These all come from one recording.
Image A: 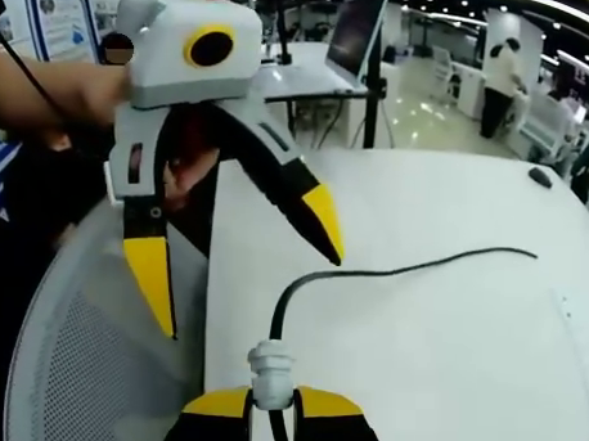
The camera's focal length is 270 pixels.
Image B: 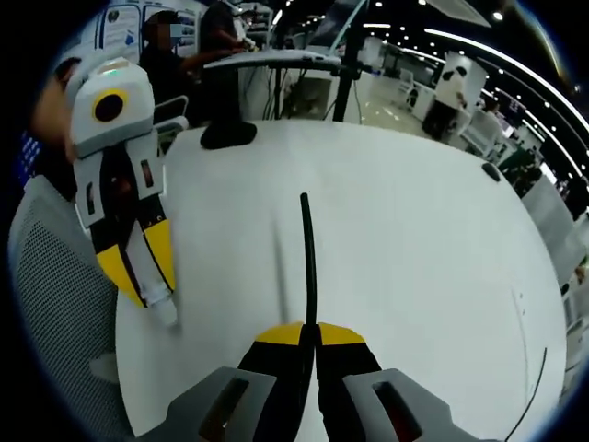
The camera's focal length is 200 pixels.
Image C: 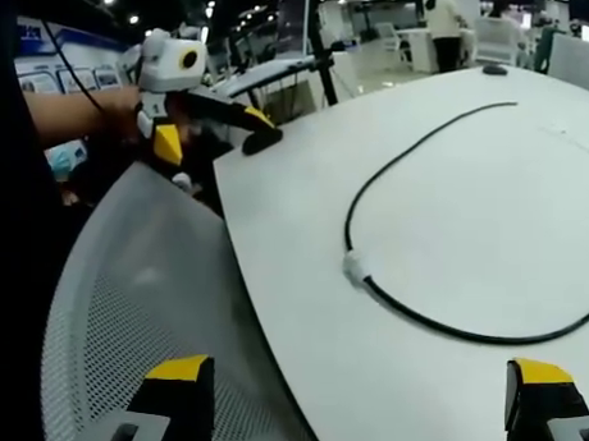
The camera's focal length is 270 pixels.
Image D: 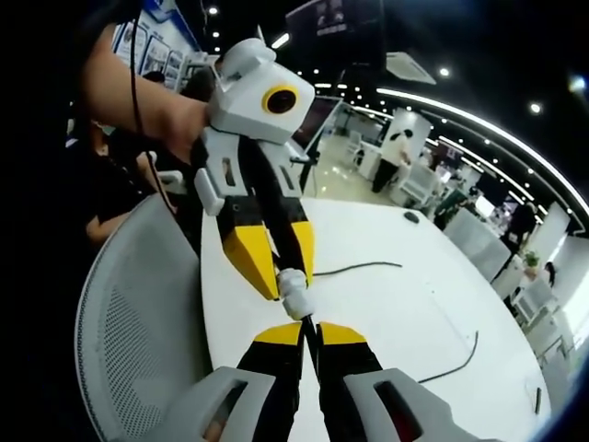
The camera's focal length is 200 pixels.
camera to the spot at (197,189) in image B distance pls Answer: 9.0 in
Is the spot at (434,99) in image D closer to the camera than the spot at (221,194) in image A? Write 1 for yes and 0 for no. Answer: 0
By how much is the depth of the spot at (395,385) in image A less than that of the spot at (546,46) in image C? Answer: 39.3 in
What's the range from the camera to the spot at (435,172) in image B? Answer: 13.2 in
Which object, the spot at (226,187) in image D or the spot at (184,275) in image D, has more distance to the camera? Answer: the spot at (184,275) in image D
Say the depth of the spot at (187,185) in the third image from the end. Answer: 9.1 in
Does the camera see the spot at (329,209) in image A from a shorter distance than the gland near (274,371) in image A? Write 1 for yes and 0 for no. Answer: 0
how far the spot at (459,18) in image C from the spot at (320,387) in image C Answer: 155.3 in
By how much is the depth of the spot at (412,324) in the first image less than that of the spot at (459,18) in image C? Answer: 76.9 in
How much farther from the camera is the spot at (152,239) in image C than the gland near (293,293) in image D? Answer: 6.6 in
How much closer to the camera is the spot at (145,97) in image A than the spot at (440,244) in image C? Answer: 4.9 in
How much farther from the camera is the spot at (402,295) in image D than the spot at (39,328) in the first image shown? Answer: 12.2 in
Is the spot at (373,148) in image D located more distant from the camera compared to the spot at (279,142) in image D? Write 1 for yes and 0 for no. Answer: 1
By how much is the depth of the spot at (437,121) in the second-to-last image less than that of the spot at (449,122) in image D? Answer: 133.2 in
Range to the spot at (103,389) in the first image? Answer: 6.7 in
